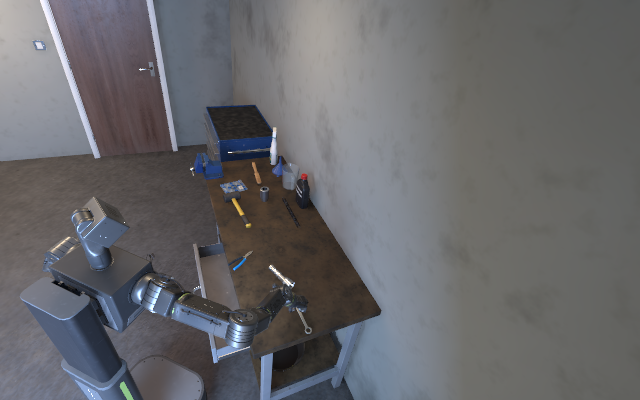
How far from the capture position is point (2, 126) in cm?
331.8

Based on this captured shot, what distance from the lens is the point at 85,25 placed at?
9.935 feet

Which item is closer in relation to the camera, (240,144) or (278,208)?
(278,208)

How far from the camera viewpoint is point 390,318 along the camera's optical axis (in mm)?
1473

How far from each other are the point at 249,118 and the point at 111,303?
2139mm

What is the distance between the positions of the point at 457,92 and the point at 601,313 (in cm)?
64.6

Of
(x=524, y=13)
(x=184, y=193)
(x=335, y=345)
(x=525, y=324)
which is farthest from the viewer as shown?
(x=184, y=193)

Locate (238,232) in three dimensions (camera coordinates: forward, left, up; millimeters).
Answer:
(1827, 465, -185)

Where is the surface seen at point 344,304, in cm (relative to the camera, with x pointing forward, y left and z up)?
(152.9, -11.7, -49.9)

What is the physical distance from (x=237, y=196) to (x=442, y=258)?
1335 millimetres

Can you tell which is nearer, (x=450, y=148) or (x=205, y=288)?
(x=450, y=148)

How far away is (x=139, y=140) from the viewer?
12.619 ft

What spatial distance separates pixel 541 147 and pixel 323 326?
3.562ft

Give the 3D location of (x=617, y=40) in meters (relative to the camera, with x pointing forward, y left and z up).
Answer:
(0.595, -0.553, 0.297)

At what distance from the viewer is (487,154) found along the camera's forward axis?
881 millimetres

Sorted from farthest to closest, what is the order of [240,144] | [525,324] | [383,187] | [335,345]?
1. [240,144]
2. [335,345]
3. [383,187]
4. [525,324]

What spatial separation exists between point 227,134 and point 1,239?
6.874 ft

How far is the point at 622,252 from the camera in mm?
639

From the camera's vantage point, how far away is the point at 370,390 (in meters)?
1.782

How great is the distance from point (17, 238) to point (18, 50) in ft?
5.876

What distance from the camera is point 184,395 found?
170.3cm

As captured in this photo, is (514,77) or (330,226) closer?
(514,77)

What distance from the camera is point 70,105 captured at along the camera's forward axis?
344.7 centimetres
